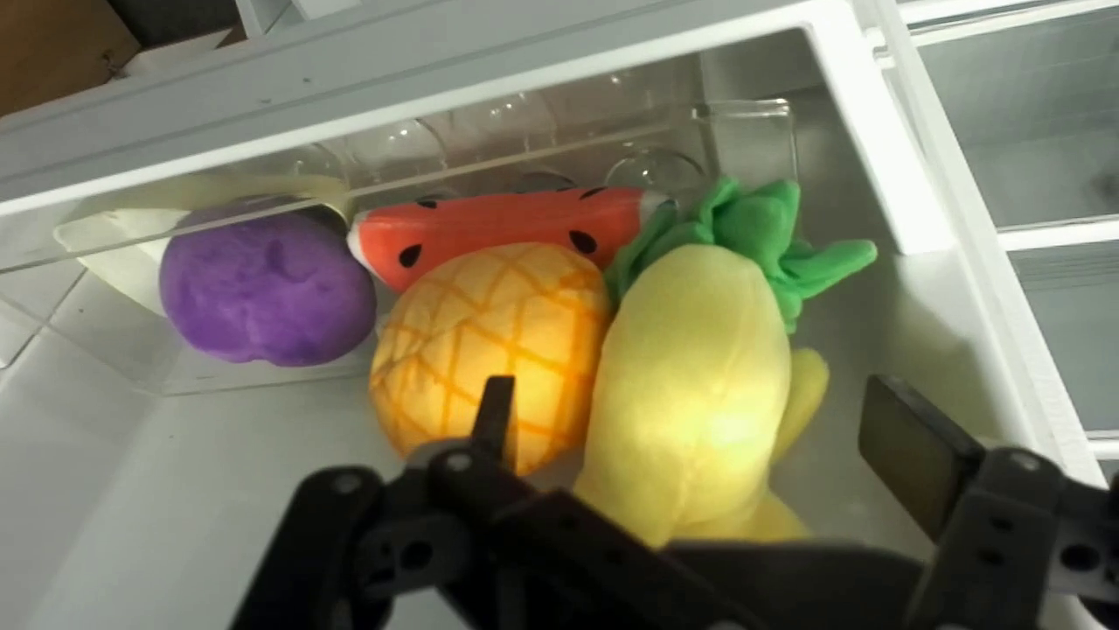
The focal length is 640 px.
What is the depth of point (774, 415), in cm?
16.2
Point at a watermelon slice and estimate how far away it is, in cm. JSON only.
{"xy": [490, 229], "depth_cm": 25.4}
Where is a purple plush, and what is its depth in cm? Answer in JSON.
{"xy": [267, 288], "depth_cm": 25.4}
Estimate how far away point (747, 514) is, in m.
0.16
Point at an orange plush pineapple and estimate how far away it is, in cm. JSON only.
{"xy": [525, 341], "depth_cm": 19.2}
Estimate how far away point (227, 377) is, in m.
0.38
